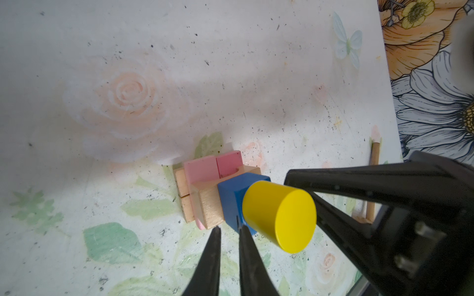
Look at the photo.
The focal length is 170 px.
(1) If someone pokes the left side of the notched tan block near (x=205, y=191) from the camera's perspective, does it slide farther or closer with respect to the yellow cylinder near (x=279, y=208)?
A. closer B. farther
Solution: A
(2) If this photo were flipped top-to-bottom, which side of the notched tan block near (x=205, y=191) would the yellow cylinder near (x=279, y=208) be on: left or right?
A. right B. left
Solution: A
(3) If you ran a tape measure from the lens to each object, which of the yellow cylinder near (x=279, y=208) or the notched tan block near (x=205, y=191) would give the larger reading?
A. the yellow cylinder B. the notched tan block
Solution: B
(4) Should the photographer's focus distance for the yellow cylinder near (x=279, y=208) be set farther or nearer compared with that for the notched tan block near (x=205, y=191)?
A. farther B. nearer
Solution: B
